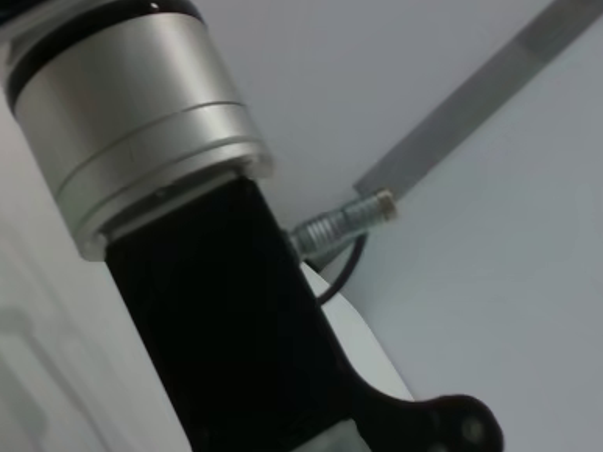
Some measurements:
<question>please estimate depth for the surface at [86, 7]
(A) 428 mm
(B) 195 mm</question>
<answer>(B) 195 mm</answer>
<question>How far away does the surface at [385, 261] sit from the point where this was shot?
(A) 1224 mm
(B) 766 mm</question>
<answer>(B) 766 mm</answer>
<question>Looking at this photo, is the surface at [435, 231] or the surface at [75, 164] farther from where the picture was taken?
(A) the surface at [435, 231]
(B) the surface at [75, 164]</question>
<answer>(A) the surface at [435, 231]</answer>
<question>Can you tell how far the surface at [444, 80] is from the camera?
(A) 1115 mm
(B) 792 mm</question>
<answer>(B) 792 mm</answer>
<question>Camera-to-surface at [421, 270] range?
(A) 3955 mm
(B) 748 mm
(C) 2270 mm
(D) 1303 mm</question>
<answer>(B) 748 mm</answer>
